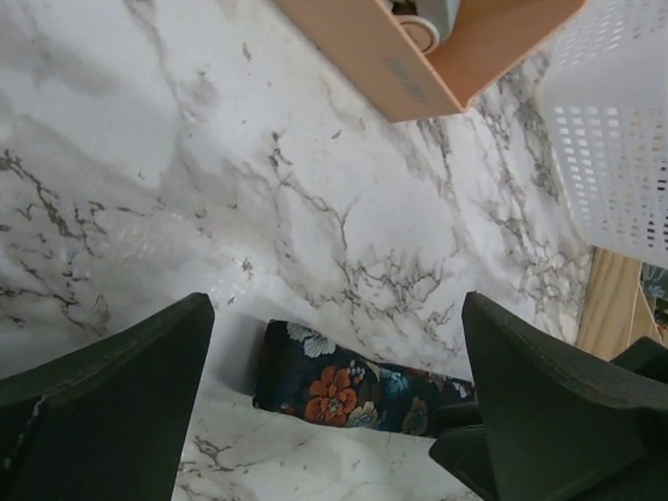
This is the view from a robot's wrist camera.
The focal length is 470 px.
Operator: How far does the camera sit from pixel [628, 293]? Use a full sentence.
Robot: The z-distance from the camera to pixel [628, 293] is 0.488 metres.
Operator: Tell me the distance between the camera and pixel [35, 198]. Use a full sentence.
Robot: The photo places pixel [35, 198] at a depth of 0.134 metres.
Operator: Could you check if pixel [428, 188] is closer to the camera than 0.6 metres?
Robot: Yes.
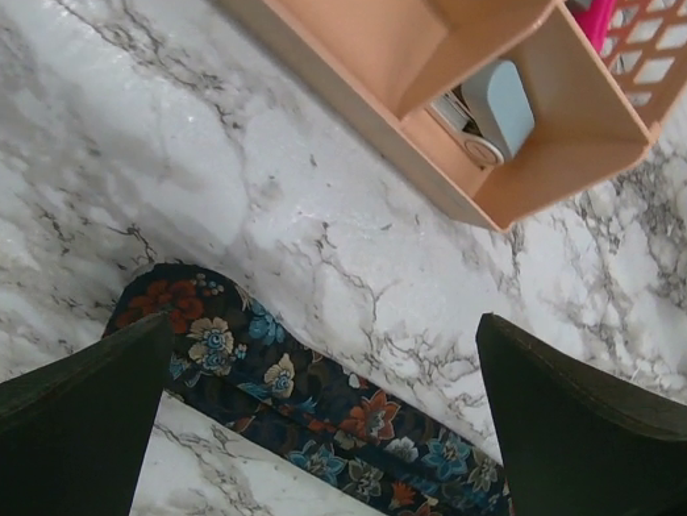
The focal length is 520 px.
Operator: How far does the camera sit from pixel [184, 161]? Use a full sentence.
Robot: The z-distance from the camera to pixel [184, 161] is 0.232 metres.
Operator: Tell me the distance between the camera and pixel [607, 503]. Use a full sentence.
Robot: The photo places pixel [607, 503] at a depth of 0.077 metres.
Operator: Could you check if pixel [192, 104] is closer to the camera than 0.15 metres?
Robot: No.
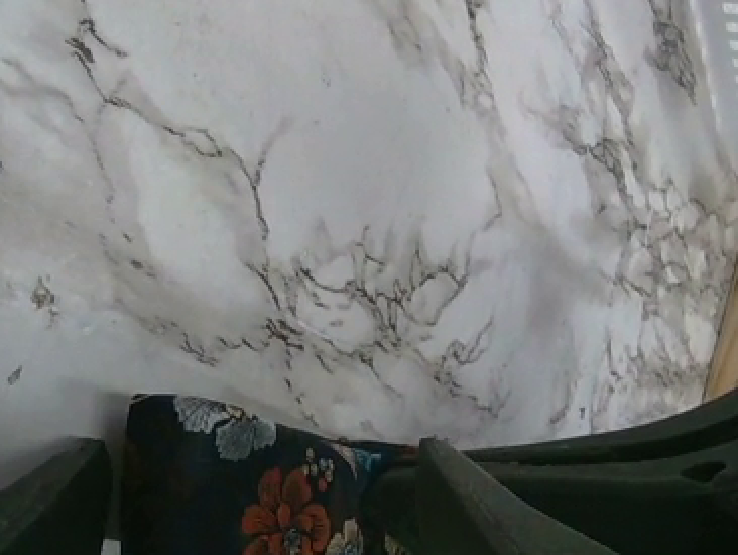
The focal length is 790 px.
Operator: How far does the camera sit from pixel [450, 81]? Use a full sentence.
Robot: The z-distance from the camera to pixel [450, 81] is 0.233 metres.
Operator: Tell me the distance between the camera and pixel [200, 503]. Use a full sentence.
Robot: The photo places pixel [200, 503] at a depth of 0.137 metres.
Operator: Could you check if pixel [652, 194] is closer to the camera than 0.6 metres?
Robot: Yes.
